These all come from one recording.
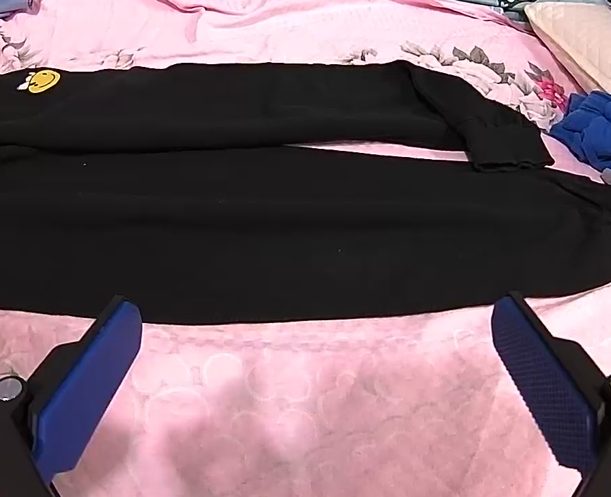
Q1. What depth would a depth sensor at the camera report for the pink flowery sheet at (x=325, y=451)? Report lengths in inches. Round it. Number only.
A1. 7

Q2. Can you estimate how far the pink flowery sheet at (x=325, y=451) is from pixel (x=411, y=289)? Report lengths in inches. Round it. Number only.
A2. 5

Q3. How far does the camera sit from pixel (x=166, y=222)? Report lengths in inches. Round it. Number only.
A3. 11

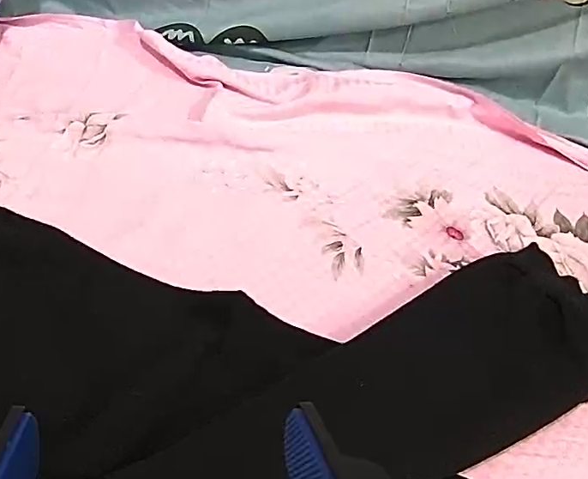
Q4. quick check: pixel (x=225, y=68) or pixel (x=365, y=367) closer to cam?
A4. pixel (x=365, y=367)

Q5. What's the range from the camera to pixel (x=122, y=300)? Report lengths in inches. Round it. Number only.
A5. 11

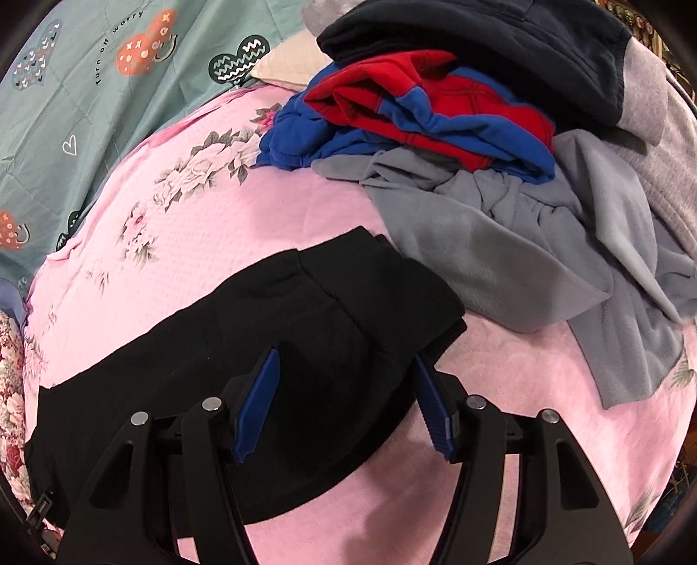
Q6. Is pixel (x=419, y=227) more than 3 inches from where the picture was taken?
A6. yes

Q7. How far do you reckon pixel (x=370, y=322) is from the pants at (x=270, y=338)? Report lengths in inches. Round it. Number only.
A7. 2

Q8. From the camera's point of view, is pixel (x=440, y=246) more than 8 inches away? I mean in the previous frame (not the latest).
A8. yes

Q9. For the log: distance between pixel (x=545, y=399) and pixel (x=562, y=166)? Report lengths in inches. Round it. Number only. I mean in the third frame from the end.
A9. 15

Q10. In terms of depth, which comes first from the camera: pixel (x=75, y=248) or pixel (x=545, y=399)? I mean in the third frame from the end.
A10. pixel (x=545, y=399)

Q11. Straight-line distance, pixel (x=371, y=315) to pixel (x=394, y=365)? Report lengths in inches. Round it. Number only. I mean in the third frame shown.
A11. 1

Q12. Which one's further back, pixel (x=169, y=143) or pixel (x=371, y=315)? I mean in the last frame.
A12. pixel (x=169, y=143)

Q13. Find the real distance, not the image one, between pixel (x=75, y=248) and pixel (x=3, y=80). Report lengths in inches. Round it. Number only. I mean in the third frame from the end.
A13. 12

